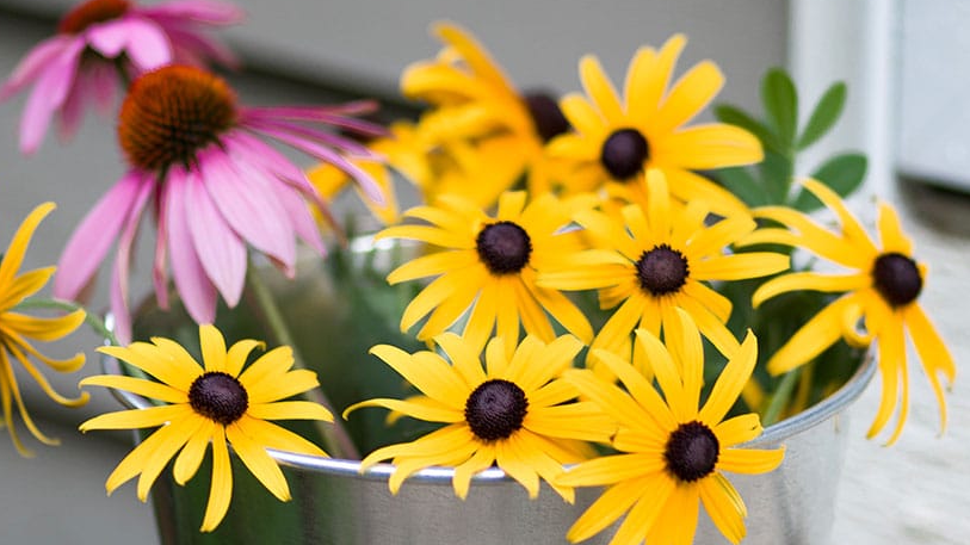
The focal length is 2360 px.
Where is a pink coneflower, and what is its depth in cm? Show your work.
Pixel: (208, 190)
Opposite edges: (55, 283), (363, 101)
Apparent span = √((363 - 55)² + (283 - 101)²) = 358 px
True span ≈ 9.7 cm
Depth = focal length · true span / apparent span = 2360 · 9.7 / 358 = 63.9 cm
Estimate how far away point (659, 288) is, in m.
0.598
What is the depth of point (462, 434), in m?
0.578
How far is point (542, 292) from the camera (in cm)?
60.8
